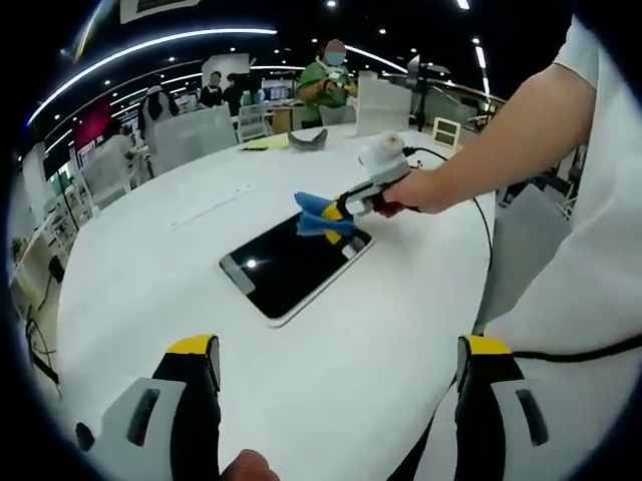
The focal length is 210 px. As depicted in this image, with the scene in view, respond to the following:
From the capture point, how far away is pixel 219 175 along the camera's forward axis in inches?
24.83

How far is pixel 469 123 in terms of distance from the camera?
408.5 centimetres

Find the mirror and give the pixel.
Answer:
(297,265)

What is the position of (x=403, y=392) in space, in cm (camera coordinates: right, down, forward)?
(7.8, 16.1, 18.5)

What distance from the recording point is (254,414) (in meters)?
0.159

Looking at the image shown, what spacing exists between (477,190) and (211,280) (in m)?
0.418

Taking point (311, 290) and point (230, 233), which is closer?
point (311, 290)

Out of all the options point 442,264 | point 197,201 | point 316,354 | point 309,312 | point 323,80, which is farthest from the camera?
point 323,80

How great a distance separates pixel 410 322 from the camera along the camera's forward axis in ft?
0.840

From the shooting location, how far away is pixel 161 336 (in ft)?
0.676

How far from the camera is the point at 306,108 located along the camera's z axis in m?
1.445

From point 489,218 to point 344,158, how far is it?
54.4 cm

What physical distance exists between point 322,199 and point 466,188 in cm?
25.5

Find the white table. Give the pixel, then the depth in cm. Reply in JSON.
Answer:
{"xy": [351, 361], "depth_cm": 21.6}

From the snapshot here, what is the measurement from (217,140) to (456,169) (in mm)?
1144

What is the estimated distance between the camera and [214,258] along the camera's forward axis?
0.331 meters

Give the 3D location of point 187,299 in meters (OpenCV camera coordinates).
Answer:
(-0.223, 0.081, 0.262)

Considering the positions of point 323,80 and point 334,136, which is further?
point 323,80

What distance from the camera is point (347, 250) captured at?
1.156 ft
